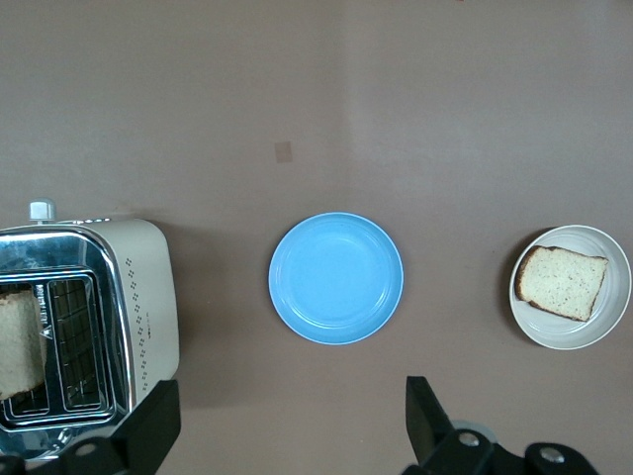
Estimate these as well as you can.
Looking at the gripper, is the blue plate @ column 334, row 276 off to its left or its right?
Right.
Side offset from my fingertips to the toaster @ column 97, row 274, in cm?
Left 21.6 cm.
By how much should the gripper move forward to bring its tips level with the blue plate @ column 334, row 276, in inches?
16.4 in.
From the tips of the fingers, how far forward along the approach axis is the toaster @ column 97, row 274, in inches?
8.8 in.
